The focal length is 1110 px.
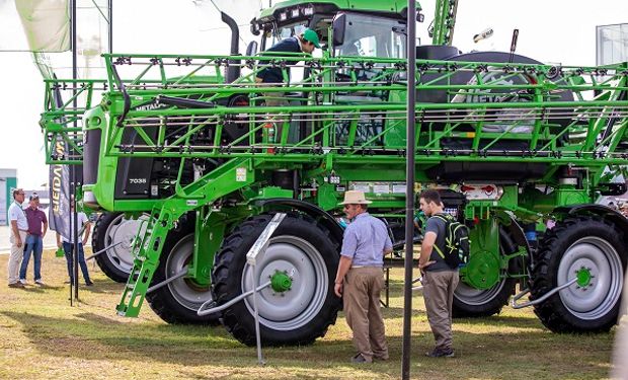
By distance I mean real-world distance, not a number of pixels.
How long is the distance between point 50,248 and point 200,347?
70.2ft

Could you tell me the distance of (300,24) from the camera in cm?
1421

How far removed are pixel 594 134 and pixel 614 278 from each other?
5.84 ft

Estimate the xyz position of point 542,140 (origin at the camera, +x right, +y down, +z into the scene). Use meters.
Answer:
(2.83, -0.62, 13.76)

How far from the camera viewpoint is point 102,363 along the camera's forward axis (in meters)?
10.5

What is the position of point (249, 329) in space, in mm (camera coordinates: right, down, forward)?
(-669, 1453, 11523)

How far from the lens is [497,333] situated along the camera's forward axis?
13.5 metres

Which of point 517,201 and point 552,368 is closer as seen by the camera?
point 552,368

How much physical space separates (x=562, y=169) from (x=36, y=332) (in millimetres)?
6683

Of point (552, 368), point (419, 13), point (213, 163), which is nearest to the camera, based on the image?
point (552, 368)

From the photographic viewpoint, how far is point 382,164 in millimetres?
12977

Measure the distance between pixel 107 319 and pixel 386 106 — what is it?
16.3 ft

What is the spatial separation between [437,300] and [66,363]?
147 inches

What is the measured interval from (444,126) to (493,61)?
128 centimetres

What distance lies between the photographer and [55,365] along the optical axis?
10.3m

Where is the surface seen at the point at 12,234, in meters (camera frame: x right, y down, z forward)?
(-5.43, 0.80, 19.98)

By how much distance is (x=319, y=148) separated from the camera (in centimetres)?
1225

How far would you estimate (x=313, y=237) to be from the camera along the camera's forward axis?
39.0 ft

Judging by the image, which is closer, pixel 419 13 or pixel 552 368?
pixel 552 368

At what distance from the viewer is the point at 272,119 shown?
39.7 ft

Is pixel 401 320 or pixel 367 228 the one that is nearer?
pixel 367 228

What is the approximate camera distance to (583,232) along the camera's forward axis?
43.8ft

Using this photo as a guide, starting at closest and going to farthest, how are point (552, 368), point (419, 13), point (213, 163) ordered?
1. point (552, 368)
2. point (213, 163)
3. point (419, 13)
